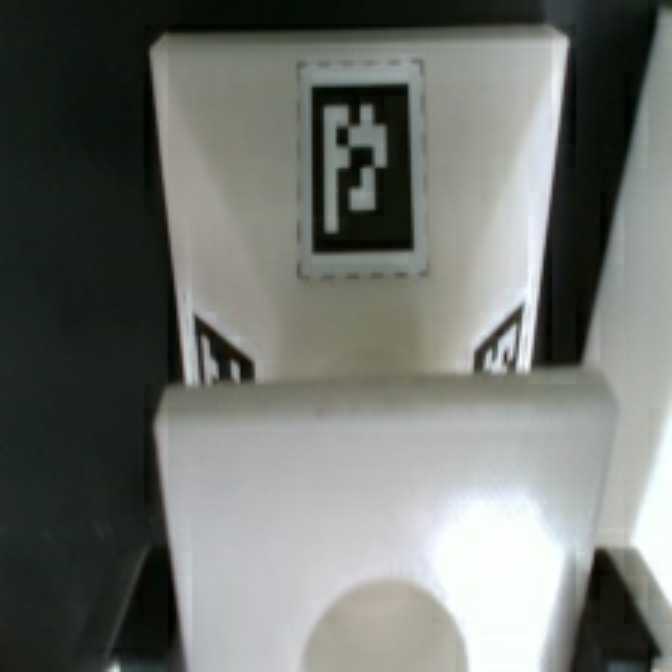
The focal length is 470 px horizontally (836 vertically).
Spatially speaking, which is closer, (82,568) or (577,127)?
(577,127)

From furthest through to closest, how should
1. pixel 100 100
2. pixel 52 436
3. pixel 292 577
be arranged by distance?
1. pixel 52 436
2. pixel 100 100
3. pixel 292 577

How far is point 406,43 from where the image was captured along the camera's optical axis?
10.6 centimetres

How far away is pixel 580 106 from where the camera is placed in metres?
0.111

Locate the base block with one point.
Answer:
[361, 181]

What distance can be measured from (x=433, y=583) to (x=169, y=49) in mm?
83

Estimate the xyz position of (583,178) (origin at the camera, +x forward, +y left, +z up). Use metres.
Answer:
(0.116, -0.059, 0.021)

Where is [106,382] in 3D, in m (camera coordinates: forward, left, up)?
(0.126, 0.062, -0.008)

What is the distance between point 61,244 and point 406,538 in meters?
0.092

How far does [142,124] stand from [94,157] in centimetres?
1.2

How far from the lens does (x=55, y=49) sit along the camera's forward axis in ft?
0.341

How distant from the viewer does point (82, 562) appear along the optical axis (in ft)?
0.467

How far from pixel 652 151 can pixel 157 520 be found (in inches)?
5.49

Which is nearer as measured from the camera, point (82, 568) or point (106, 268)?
point (106, 268)

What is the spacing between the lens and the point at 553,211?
0.118 metres

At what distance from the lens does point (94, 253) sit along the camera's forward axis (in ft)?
0.383

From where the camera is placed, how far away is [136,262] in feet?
0.386

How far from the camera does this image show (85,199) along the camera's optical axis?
0.113m
